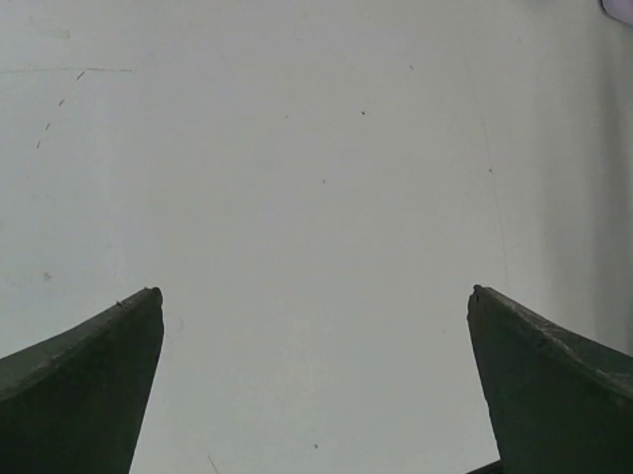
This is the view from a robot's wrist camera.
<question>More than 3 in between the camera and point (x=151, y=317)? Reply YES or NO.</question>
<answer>YES</answer>
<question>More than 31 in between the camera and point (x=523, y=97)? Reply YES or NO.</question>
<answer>NO</answer>
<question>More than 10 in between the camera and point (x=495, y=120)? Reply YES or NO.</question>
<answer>YES</answer>
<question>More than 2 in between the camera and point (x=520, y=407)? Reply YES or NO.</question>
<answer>YES</answer>
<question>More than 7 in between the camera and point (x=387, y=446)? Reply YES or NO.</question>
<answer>YES</answer>
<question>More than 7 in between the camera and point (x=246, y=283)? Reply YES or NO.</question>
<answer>YES</answer>
